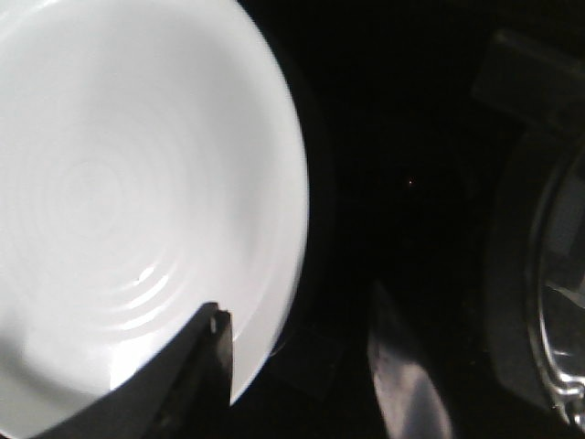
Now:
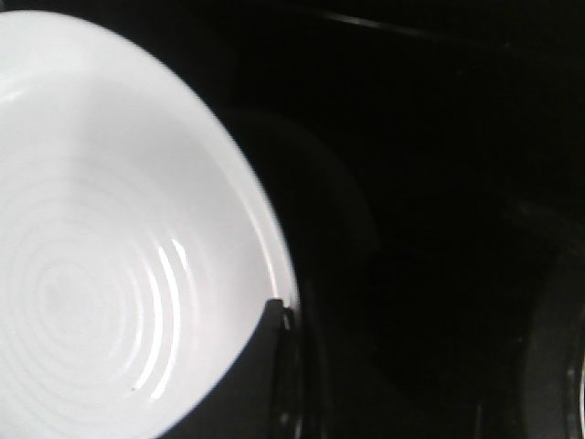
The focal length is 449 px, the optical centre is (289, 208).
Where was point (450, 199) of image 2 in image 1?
[418, 87]
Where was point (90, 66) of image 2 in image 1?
out of view
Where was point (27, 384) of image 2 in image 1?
out of view
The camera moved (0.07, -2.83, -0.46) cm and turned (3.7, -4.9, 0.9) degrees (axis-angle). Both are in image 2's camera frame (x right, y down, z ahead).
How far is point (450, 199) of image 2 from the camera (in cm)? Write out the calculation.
In image 1: (418, 87)
Lens distortion: small
With the camera's turn undone = (418, 87) rotated by (-3.7, 4.9, -0.9) degrees = (457, 112)
Parallax in y = 112 - 199 = -87 px
Pixels from centre = 112 - 208 = -96 px
Depth = (focal length × move down - pixels from centre × move ahead) / parallax = (449 × (-2.83) - (-96) × (-0.46)) / (-87) = (-1270.67 - 44.16) / (-87) = -1314.83 / (-87) = 15.1 cm
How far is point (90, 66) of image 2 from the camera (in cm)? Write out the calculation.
In image 1: out of view, so can't triangulate
Depth by eye ≈ 12.9 cm
